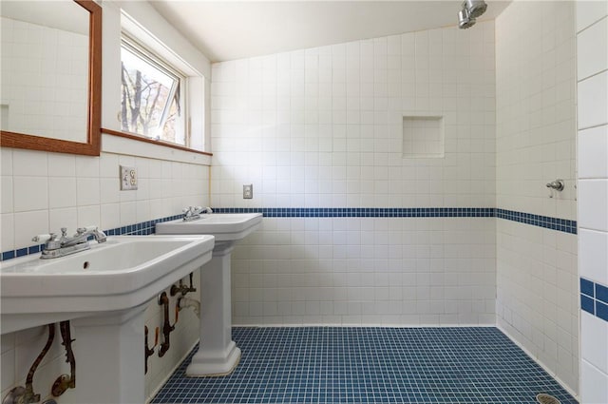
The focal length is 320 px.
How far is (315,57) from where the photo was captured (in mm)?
2734

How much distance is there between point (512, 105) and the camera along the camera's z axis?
2479mm

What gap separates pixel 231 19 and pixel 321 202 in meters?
1.49

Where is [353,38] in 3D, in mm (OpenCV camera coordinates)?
(411, -1345, 2674)

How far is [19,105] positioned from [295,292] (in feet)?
7.19

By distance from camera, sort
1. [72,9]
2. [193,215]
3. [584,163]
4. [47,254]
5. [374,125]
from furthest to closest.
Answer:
[374,125] > [193,215] > [72,9] > [47,254] > [584,163]

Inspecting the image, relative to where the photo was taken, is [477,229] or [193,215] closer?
[193,215]

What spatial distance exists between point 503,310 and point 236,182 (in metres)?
2.44

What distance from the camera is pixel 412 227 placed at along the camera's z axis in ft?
9.04

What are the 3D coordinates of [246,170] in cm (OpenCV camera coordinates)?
(-49, -27, 277)

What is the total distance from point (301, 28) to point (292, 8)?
271mm

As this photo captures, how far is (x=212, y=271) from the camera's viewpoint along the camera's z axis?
2080 millimetres

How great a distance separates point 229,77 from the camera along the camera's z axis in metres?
2.76

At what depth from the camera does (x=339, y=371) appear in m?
2.08

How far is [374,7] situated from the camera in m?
2.25

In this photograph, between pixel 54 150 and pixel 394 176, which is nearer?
pixel 54 150

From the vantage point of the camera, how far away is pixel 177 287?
2096 mm

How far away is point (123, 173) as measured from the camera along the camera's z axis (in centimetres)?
164

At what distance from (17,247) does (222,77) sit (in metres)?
2.08

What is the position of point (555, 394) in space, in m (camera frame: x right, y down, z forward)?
(1.44, 1.10, 1.86)

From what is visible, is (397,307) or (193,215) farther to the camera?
(397,307)

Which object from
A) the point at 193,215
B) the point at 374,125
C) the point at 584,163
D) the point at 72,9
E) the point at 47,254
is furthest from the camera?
the point at 374,125

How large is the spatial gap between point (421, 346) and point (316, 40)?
249 cm
